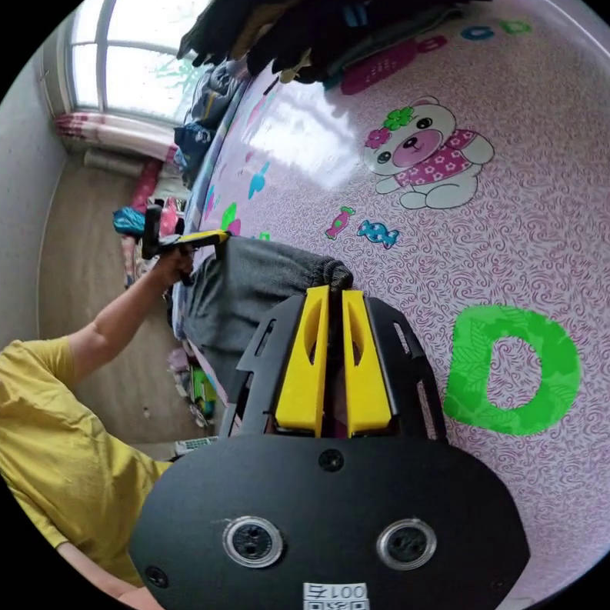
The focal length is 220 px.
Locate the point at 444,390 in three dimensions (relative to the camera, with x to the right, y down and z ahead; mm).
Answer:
(112, 72, 147)

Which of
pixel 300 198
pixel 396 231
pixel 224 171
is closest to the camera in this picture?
pixel 396 231

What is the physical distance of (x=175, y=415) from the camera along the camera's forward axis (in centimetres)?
320.4

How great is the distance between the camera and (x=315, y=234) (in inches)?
11.52

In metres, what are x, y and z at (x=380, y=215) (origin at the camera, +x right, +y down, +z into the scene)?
(0.079, -0.096, 0.210)

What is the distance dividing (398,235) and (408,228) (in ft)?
0.037

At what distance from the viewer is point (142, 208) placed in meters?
2.461

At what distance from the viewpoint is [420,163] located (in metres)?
0.169

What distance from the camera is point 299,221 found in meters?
0.327

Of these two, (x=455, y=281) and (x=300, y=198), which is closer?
(x=455, y=281)

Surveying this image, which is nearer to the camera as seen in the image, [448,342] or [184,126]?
[448,342]

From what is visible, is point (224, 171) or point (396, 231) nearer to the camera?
point (396, 231)

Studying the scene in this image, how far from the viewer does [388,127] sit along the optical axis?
0.650 ft

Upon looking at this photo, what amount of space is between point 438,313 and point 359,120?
28.8 cm

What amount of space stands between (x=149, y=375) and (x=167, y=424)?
3.068ft

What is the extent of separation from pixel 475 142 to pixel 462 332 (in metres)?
0.174

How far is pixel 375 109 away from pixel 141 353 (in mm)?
4025

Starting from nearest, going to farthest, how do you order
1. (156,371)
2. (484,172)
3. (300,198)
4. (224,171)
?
(484,172), (300,198), (224,171), (156,371)

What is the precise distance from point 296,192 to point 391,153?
7.37 inches

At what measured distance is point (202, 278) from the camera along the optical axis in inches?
29.60

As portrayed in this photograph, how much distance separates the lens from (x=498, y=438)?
0.104 meters

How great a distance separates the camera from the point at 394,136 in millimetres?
193

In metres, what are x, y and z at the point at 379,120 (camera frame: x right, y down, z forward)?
(0.091, -0.241, 0.208)
